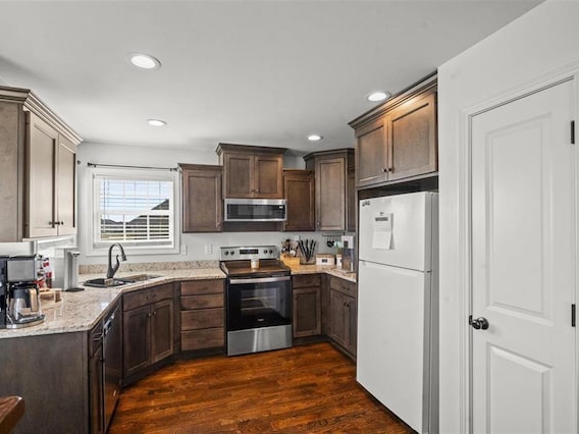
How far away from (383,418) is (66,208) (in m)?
2.94

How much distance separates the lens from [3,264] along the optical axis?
5.59 feet

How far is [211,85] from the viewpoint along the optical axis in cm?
221

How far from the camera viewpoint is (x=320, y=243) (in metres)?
4.60

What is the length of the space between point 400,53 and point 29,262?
2427 mm

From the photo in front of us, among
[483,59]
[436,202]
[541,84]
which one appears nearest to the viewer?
[541,84]

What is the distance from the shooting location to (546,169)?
4.74ft

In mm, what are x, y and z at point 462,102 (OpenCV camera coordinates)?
(989, -659, 1853)

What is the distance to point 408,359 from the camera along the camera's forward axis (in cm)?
219

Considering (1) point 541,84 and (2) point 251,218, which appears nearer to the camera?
(1) point 541,84

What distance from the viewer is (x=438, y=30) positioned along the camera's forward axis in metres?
1.62

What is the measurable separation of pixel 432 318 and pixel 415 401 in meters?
0.58

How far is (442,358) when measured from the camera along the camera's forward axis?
197cm

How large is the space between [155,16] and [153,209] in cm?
282

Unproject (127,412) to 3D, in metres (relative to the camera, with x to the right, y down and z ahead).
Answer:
(-1.26, 1.52, 2.42)

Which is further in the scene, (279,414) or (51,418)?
(279,414)

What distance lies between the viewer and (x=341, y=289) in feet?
11.4

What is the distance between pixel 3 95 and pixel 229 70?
1.27 m

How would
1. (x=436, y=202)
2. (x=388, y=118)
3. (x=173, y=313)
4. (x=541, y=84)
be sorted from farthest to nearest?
(x=173, y=313) → (x=388, y=118) → (x=436, y=202) → (x=541, y=84)

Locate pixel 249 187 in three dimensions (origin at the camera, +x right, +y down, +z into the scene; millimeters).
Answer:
(-497, -354, 3836)

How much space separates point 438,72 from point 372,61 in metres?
0.44

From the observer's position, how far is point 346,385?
286 cm
